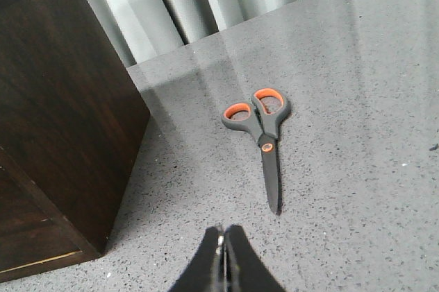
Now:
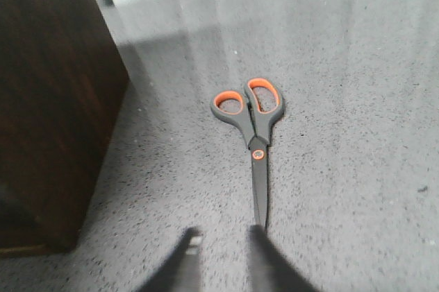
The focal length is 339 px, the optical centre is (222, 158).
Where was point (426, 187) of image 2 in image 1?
[438, 145]
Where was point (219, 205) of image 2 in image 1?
[234, 197]
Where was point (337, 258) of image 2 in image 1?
[353, 221]
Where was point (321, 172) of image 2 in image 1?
[330, 152]
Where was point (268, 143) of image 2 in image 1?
[276, 137]
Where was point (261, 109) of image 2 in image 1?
[268, 112]
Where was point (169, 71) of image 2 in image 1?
[184, 102]
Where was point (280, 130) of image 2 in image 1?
[287, 126]
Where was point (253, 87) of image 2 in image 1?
[260, 98]
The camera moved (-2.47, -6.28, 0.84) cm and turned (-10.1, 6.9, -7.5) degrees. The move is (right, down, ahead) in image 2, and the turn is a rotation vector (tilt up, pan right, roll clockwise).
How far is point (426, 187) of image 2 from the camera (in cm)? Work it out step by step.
Match in image 1: (438, 145)
Lens distortion: small
Corrected for the turn = (438, 145) rotated by (10.1, -6.9, 7.5) degrees = (391, 112)
Parallax in y = 112 - 187 = -75 px
Pixels from centre = 112 - 158 = -46 px
Depth = (focal length * move down - pixels from centre * move ahead) / parallax = (339 * (-6.28) - (-46) * 0.84) / (-75) = (-2128.92 - (-38.64)) / (-75) = -2090.28 / (-75) = 27.9 cm
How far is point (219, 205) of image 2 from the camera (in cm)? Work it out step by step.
Match in image 1: (234, 197)
Lens distortion: small
Corrected for the turn = (234, 197) rotated by (10.1, -6.9, 7.5) degrees = (192, 136)
Parallax in y = 136 - 205 = -69 px
Pixels from centre = 136 - 158 = -22 px
Depth = (focal length * move down - pixels from centre * move ahead) / parallax = (339 * (-6.28) - (-22) * 0.84) / (-69) = (-2128.92 - (-18.48)) / (-69) = -2110.44 / (-69) = 30.6 cm
